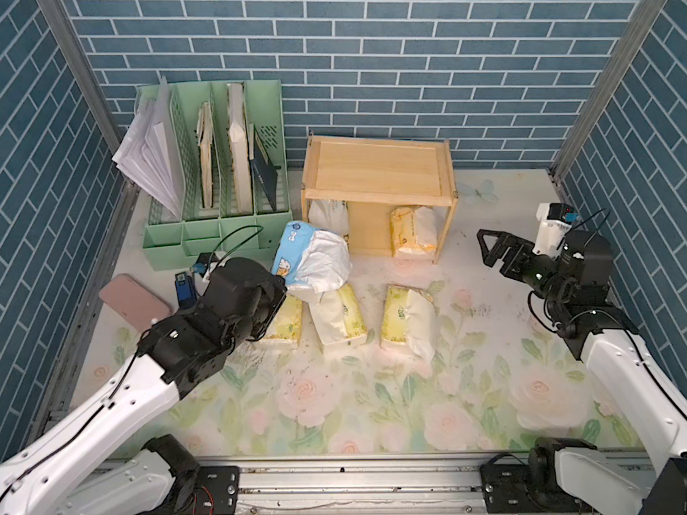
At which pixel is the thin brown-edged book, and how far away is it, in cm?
(206, 121), 103.1 cm
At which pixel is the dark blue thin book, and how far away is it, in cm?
(266, 175), 104.4 cm
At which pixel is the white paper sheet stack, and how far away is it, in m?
(152, 151), 0.903 m
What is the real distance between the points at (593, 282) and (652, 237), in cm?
42.2
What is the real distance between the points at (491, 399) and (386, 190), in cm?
44.7
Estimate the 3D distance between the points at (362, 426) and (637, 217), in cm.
73.2
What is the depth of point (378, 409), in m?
0.84
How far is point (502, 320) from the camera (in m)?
0.96
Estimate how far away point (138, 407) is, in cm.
47.1
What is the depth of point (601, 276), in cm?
62.2
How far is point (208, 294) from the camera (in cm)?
55.7
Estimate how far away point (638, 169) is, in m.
0.96
